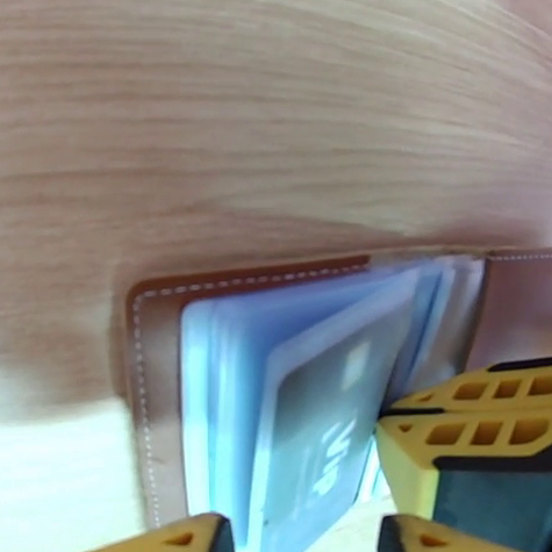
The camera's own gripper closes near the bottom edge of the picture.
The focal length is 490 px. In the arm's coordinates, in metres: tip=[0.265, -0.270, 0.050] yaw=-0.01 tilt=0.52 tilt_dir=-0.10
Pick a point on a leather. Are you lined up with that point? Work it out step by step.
Leather: at (532, 287)
Going straight down, the gripper lands at: (249, 450)
Gap right in the picture ≈ 0.113 m
Gap up in the picture ≈ 0.010 m
Picture right, in the arm's axes = (cos(yaw), sin(yaw)) = (cos(-0.01), sin(-0.01)) = (1.000, -0.010)
Picture up, in the arm's axes = (-sin(yaw), cos(yaw)) = (0.010, 1.000)
Move = gap right * picture right + gap up * picture up = 0.113 * (1.000, -0.010) + 0.010 * (0.010, 1.000) = (0.113, 0.009) m
New position = tip + move = (0.265, -0.270) + (0.113, 0.009) = (0.378, -0.261) m
Length of the move = sqrt(0.113^2 + 0.009^2) = 0.113 m
Lined up (within 0.02 m)? 0.113 >= 0.02, so no
